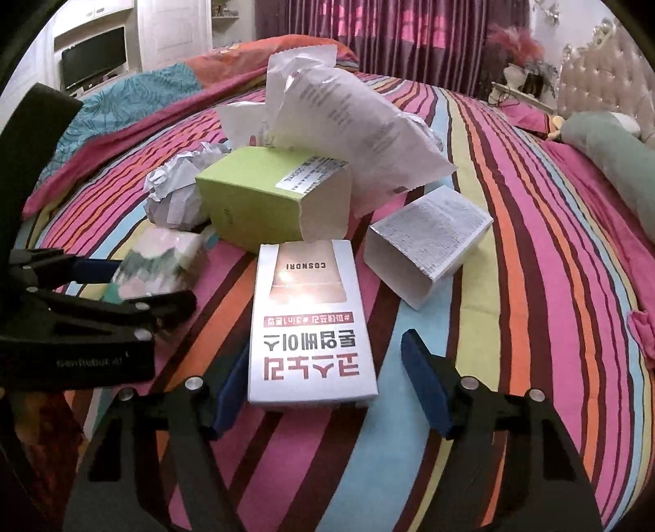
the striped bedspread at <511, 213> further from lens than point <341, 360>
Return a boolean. true
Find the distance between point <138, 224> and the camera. Depth: 0.189 m.
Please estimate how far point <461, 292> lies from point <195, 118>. They're about 0.601 m apart.
